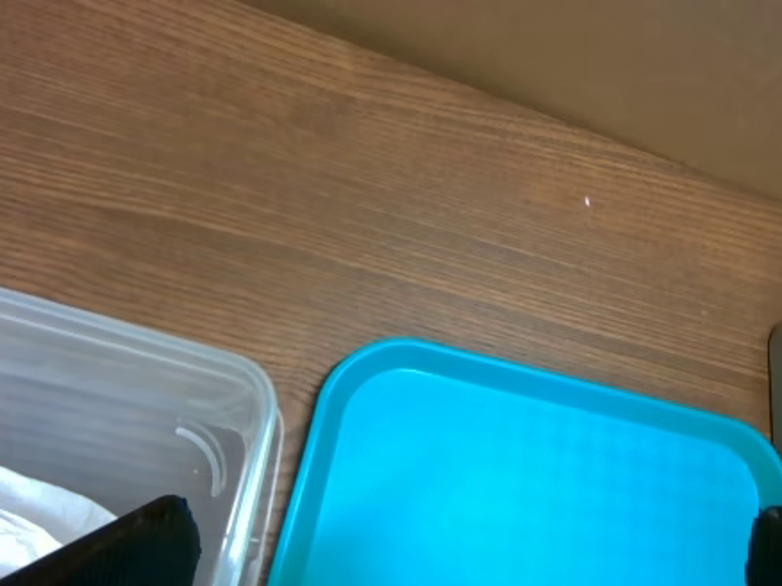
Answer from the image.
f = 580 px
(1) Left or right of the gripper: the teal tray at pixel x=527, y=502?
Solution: right
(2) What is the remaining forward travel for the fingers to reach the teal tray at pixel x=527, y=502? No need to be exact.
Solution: 18 centimetres
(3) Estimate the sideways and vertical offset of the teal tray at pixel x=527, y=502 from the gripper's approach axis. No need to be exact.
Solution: right 3 centimetres and down 17 centimetres
